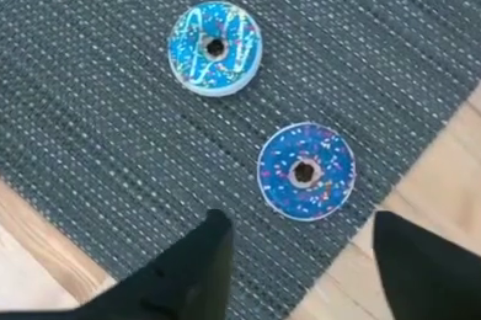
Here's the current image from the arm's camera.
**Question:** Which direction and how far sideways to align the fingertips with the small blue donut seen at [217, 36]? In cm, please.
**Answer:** The left-right offset of the small blue donut seen at [217, 36] with respect to the end effector is 3.7 centimeters to the left.

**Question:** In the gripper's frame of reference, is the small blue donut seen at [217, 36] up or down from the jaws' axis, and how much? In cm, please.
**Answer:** The up/down move of the end effector in its own frame that lines it up with the small blue donut seen at [217, 36] is 4.2 centimeters up.

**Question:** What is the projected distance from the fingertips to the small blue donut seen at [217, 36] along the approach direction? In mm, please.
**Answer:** Along where the gripper points, the separation between its tips and the small blue donut seen at [217, 36] is 115 millimeters.

